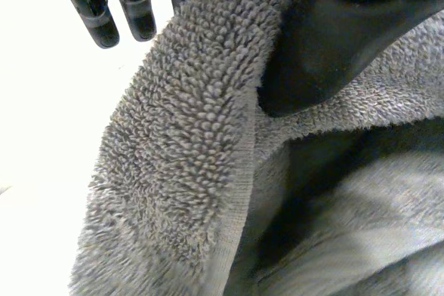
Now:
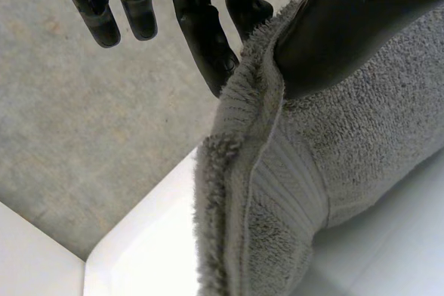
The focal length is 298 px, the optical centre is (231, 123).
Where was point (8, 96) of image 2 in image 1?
out of view
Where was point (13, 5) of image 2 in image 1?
out of view
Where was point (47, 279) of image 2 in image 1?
out of view
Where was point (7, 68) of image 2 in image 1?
out of view
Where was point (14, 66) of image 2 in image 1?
out of view
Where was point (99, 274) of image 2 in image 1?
out of view
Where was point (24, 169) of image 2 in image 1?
out of view
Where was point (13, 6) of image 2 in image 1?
out of view
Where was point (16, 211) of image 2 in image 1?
out of view
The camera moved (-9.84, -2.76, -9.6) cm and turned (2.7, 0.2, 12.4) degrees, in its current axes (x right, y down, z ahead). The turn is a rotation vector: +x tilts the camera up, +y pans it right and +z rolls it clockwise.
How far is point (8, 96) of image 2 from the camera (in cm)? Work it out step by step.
In image 1: out of view, so can't triangulate
Depth ≈ 58.9 cm
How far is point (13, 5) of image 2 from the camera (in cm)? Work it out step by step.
In image 1: out of view, so can't triangulate
Depth ≈ 57.5 cm
